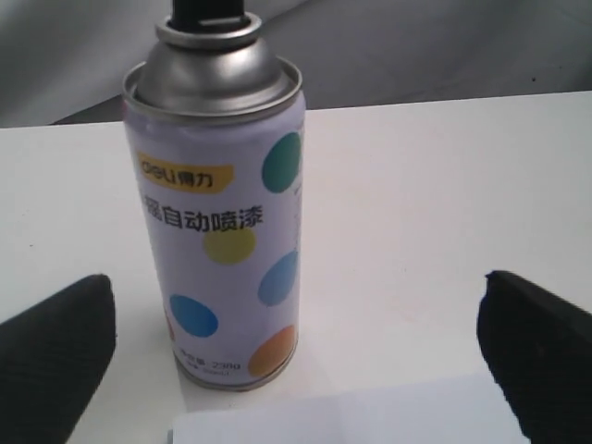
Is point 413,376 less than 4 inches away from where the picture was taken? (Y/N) N
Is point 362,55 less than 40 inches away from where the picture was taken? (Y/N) Y
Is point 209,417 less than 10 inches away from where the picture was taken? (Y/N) Y
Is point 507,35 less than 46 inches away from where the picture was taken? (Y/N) Y
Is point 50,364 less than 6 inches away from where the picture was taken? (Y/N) Y
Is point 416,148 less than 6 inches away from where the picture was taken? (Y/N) N
